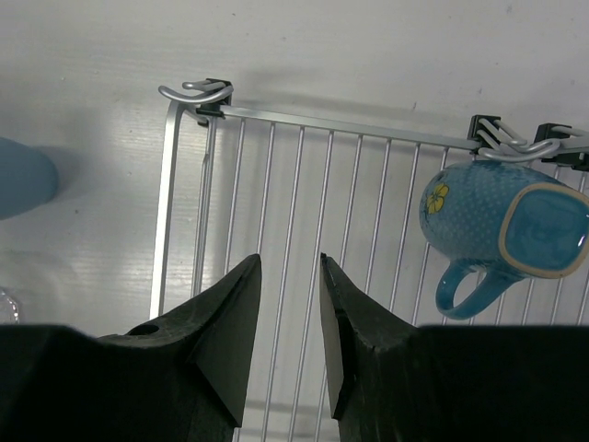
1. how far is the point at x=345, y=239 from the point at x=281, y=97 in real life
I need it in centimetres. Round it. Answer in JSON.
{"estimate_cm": 15}
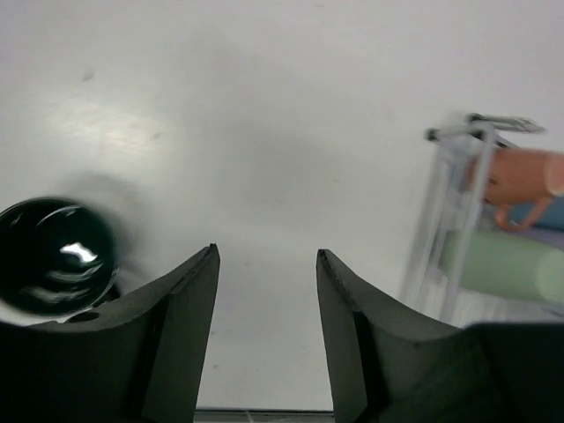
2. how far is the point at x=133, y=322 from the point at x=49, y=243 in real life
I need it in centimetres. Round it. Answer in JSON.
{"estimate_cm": 26}
